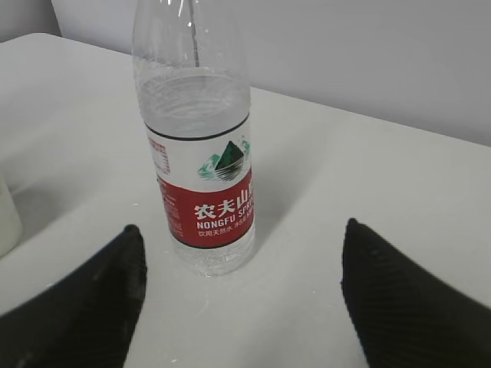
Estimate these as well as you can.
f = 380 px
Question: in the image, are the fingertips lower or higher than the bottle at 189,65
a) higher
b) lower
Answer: b) lower

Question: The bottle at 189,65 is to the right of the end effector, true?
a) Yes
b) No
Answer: b) No

